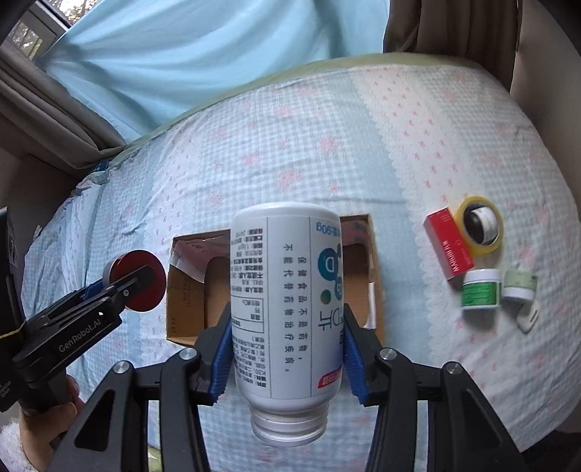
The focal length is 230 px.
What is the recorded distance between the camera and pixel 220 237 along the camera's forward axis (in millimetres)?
337

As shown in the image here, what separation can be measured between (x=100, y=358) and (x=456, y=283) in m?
0.907

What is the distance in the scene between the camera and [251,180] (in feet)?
1.524

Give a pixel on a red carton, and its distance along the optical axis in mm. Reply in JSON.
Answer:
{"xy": [448, 244], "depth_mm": 284}

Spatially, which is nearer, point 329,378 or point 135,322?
point 329,378

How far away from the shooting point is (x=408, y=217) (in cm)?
35.0

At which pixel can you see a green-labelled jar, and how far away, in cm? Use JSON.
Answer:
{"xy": [480, 290], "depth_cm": 23.5}

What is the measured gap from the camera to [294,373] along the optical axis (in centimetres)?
7.3

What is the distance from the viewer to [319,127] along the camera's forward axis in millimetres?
458

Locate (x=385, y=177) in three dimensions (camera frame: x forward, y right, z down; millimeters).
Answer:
(380, 168, -105)

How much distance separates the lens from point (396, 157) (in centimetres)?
38.5

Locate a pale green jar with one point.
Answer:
(519, 285)

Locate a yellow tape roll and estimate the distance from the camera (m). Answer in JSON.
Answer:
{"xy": [480, 225], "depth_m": 0.266}

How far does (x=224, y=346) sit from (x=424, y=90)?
0.624 metres

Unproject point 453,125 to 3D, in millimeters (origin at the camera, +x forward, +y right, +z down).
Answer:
(365, 346, -240)

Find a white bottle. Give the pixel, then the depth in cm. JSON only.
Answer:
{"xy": [286, 312], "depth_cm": 7.6}

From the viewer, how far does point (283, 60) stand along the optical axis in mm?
710

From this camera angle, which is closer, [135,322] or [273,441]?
[273,441]

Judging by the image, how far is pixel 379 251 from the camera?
0.351m

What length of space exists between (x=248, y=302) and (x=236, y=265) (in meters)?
0.015

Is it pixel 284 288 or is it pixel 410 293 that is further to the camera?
pixel 410 293

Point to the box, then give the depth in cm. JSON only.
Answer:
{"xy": [179, 294], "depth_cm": 34.5}

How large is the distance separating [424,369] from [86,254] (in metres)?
0.965
